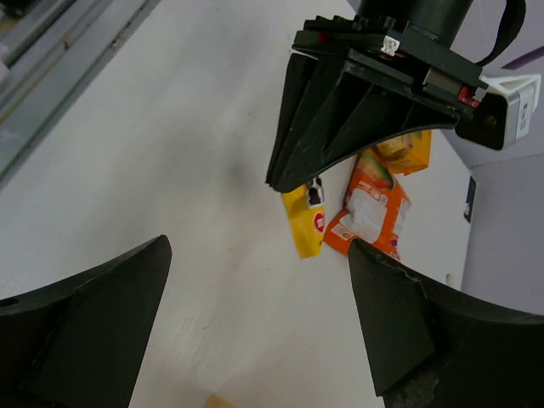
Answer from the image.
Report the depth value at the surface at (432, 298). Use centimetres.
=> Roughly 8.1 cm.
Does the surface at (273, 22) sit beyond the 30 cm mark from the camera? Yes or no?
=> yes
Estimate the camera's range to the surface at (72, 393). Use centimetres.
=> The camera is 8.0 cm from the surface at (72, 393).
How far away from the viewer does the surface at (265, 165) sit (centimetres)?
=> I'd say 39.0 cm.
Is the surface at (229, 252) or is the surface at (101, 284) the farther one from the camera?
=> The surface at (229, 252) is the farther one.
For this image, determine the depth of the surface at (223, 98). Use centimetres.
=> Its depth is about 36.2 cm.
